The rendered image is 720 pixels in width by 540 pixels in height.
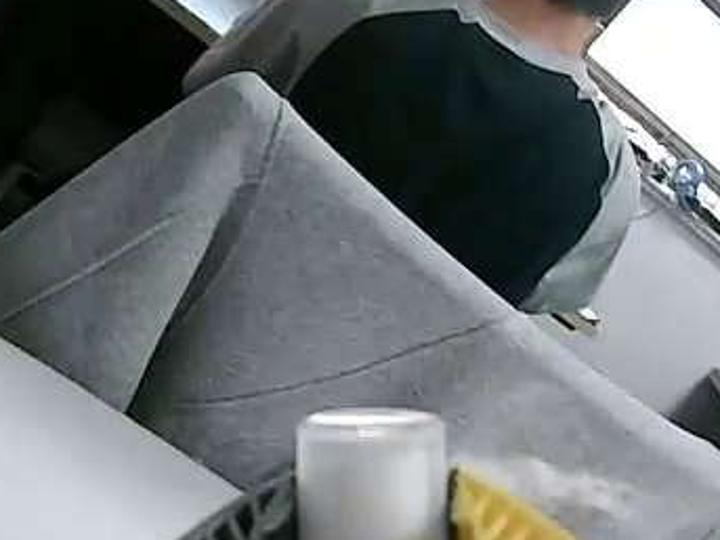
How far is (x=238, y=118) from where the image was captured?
0.51 meters

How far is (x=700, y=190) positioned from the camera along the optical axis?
200.8 centimetres

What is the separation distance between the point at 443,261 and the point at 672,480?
7.82 inches

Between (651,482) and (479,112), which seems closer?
(651,482)

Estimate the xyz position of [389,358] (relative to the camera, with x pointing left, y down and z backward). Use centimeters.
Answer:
(-1.6, 4.9, -52.6)

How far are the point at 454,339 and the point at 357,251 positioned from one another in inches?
2.82

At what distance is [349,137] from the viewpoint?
871 mm

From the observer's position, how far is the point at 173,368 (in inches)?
21.69

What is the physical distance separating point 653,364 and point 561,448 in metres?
1.66

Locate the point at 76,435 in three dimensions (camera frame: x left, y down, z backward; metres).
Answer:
(0.150, 0.088, -0.510)

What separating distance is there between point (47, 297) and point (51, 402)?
59mm

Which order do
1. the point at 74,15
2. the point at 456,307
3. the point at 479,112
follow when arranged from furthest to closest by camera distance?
the point at 74,15 > the point at 479,112 > the point at 456,307

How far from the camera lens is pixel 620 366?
2.11 m

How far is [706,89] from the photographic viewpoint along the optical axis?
6.385ft

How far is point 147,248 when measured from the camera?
519mm

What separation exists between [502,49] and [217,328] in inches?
17.61

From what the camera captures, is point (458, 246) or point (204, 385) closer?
point (204, 385)

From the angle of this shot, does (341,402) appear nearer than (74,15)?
Yes

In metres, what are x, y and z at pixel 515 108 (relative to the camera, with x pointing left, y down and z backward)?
(-0.140, -0.146, -0.852)

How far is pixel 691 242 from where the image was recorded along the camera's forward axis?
6.659 feet

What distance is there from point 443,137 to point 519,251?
0.421 feet

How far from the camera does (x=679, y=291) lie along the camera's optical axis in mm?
2055

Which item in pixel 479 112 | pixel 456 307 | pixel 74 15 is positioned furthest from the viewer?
pixel 74 15
